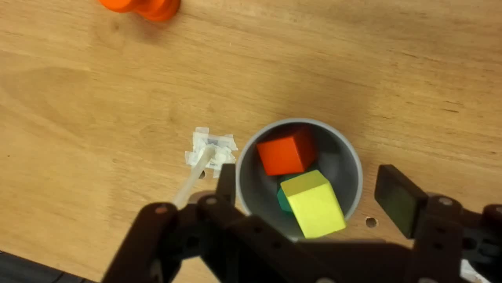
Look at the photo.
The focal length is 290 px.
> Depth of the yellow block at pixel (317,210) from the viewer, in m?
Looks like 0.191 meters.
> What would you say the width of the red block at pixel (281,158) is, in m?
Close to 0.030 meters.
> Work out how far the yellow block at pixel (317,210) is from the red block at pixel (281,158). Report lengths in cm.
~4.5 centimeters
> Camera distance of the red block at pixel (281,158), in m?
Close to 0.212 meters.
